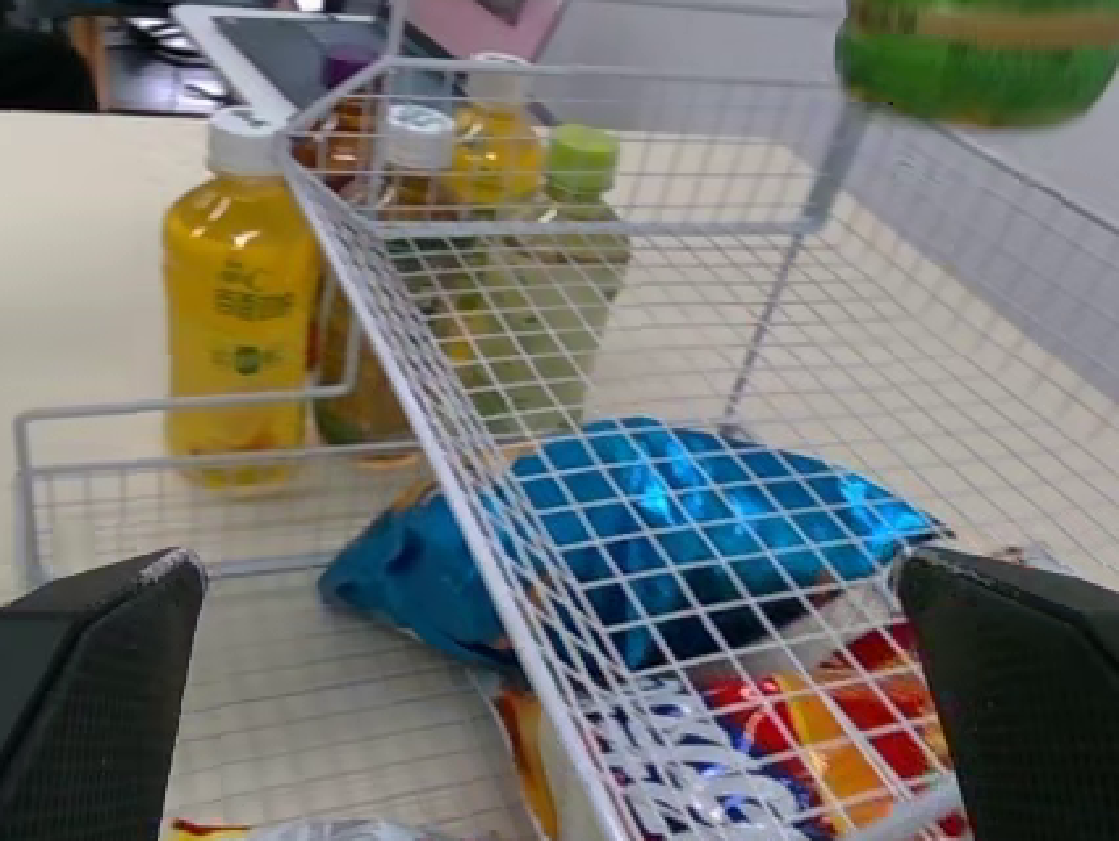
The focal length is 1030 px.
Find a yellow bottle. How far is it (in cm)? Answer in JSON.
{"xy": [242, 258], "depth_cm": 36.4}
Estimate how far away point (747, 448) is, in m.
0.325
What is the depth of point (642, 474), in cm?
31.4
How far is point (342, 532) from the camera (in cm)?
41.9
